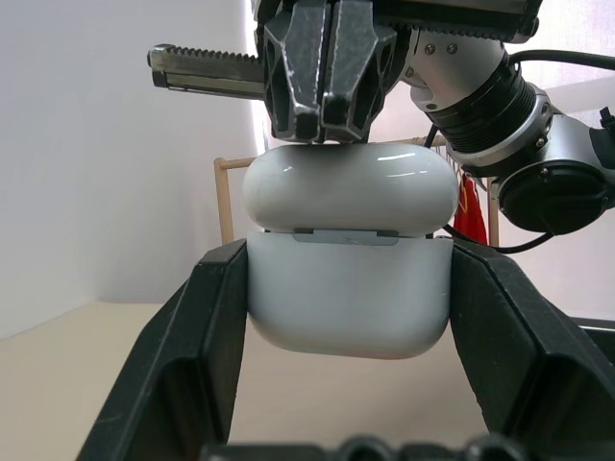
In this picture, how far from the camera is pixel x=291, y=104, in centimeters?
7.3 centimetres

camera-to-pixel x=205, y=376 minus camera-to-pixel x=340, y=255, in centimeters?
-2.5 centimetres

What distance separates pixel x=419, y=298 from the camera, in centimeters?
8.4 centimetres

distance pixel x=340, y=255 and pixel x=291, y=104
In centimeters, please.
3.5 centimetres

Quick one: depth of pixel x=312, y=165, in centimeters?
8.4 centimetres

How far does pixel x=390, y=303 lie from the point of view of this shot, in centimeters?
8.5 centimetres

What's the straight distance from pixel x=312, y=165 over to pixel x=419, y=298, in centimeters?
3.8 centimetres

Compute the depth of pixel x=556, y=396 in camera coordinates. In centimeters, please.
6.0 centimetres

